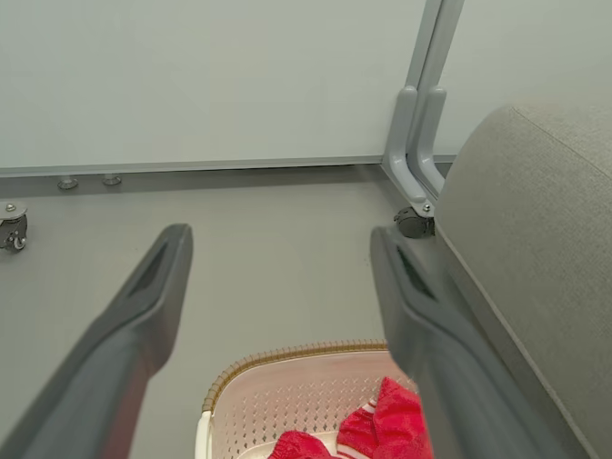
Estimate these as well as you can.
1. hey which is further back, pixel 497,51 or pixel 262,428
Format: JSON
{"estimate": "pixel 497,51"}
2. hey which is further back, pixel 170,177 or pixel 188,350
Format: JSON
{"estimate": "pixel 170,177"}
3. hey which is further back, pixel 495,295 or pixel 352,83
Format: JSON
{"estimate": "pixel 352,83"}
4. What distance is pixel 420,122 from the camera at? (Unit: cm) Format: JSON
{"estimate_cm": 94.3}
